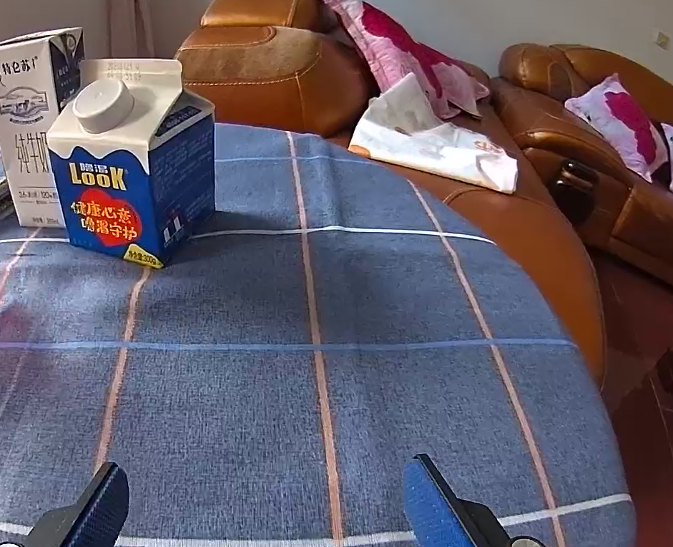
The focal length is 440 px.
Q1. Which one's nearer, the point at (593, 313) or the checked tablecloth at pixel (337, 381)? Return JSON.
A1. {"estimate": "checked tablecloth at pixel (337, 381)"}

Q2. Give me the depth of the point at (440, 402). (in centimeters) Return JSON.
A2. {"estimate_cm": 18.5}

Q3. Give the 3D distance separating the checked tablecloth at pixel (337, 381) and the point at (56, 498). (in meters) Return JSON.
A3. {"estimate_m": 0.127}

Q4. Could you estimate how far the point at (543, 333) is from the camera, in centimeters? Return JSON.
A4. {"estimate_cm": 22.8}

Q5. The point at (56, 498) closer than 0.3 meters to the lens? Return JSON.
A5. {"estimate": true}

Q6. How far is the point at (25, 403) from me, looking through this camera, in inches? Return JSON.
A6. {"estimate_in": 5.9}

